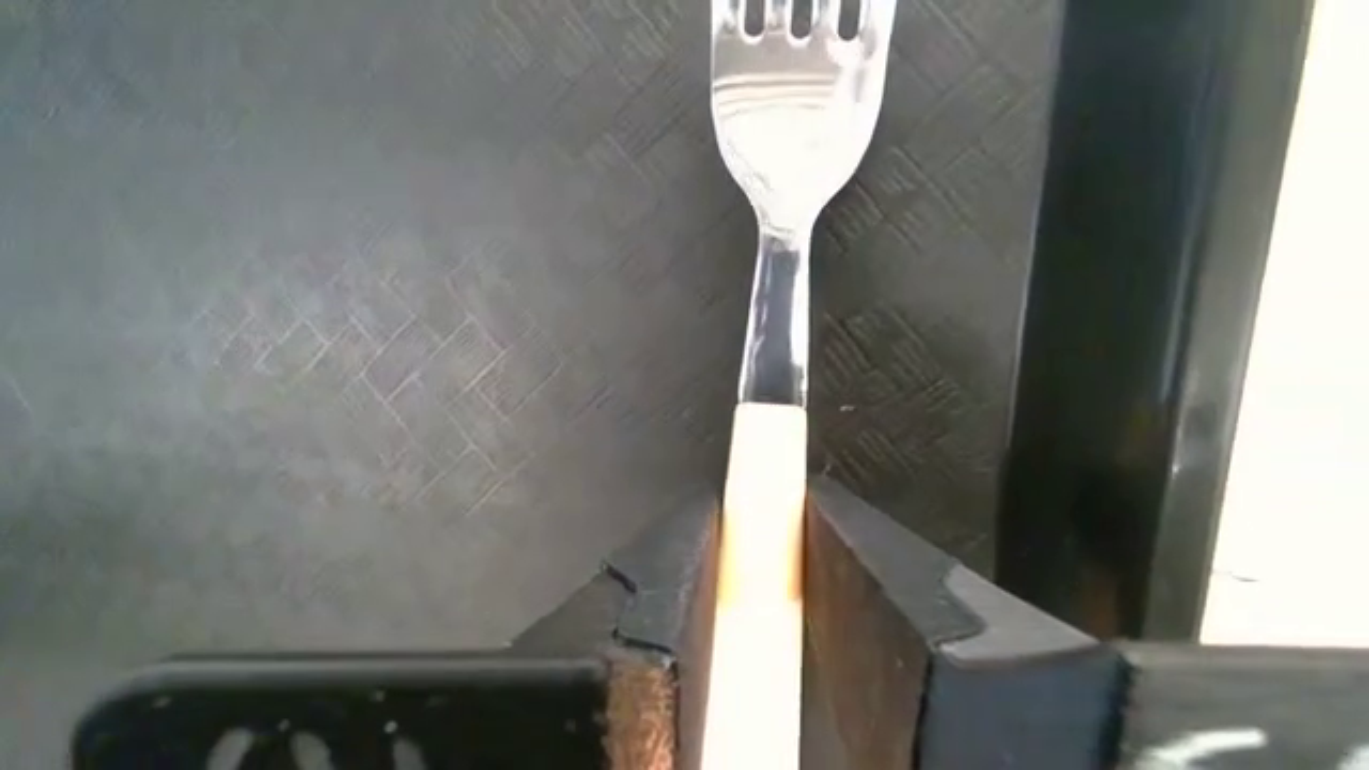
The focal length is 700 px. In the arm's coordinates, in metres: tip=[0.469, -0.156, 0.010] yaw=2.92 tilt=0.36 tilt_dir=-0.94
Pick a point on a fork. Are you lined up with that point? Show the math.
Fork: pixel (796, 84)
Where the gripper would land: (764, 504)
Error right in the image ≈ 0.003 m
Error up in the image ≈ 0.062 m
Image right, in the arm's axes = (cos(yaw), sin(yaw)) = (cos(2.92), sin(2.92)) = (-0.976, 0.220)
Image up, in the arm's axes = (-sin(yaw), cos(yaw)) = (-0.220, -0.976)
Move = error right · image right + error up · image up = 0.003 · (-0.976, 0.220) + 0.062 · (-0.220, -0.976) = (-0.017, -0.060) m
Goal = tip + move = (0.469, -0.156) + (-0.017, -0.060) = (0.452, -0.216) m
Distance to move = √((-0.017)² + (-0.060)²) = 0.062 m
Lined up (within 0.02 m)? 0.062 ≥ 0.02, so no
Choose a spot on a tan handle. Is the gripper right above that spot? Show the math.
Tan handle: pixel (758, 623)
Where the gripper would land: (764, 504)
Error right in the image ≈ 0.001 m
Error up in the image ≈ -0.014 m
Image right, in the arm's axes = (cos(yaw), sin(yaw)) = (cos(2.92), sin(2.92)) = (-0.976, 0.220)
Image up, in the arm's axes = (-sin(yaw), cos(yaw)) = (-0.220, -0.976)
Move = error right · image right + error up · image up = 0.001 · (-0.976, 0.220) + (-0.014) · (-0.220, -0.976) = (0.002, 0.014) m
Goal = tip + move = (0.469, -0.156) + (0.002, 0.014) = (0.471, -0.142) m
Distance to move = √(0.002² + 0.014²) = 0.014 m
Lined up (within 0.02 m)? 0.014 < 0.02, so yes
